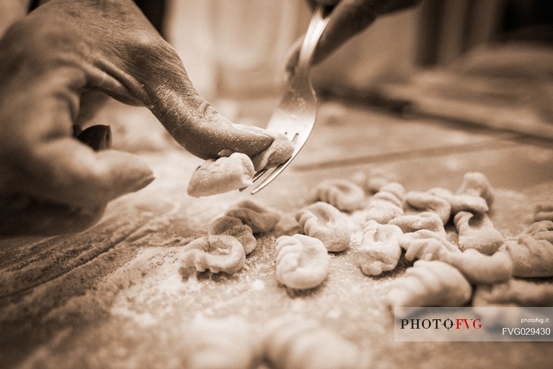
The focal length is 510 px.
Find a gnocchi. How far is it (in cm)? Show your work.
Location: (429, 286)
Endpoints: (391, 289), (469, 284)
Size in pixels = sqrt((469 - 391)^2 + (289 - 284)^2) = 78 px
Physical size: about 3.3 cm
Depth = focal length * physical size / size in pixels = 510 * 3.3 / 78 = 21.6 cm
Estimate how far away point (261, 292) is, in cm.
22.9
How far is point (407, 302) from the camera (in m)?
0.210
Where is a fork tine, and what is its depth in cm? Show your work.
Location: (283, 165)
Endpoints: (253, 194), (309, 132)
Size in pixels = sqrt((309 - 253)^2 + (194 - 132)^2) = 84 px
Physical size: about 4.4 cm
Depth = focal length * physical size / size in pixels = 510 * 4.4 / 84 = 26.7 cm
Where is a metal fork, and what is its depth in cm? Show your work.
Location: (296, 100)
Endpoints: (258, 191), (323, 7)
Size in pixels = sqrt((323 - 258)^2 + (191 - 7)^2) = 195 px
Physical size: about 11.9 cm
Depth = focal length * physical size / size in pixels = 510 * 11.9 / 195 = 31.1 cm
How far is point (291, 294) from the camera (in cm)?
22.8
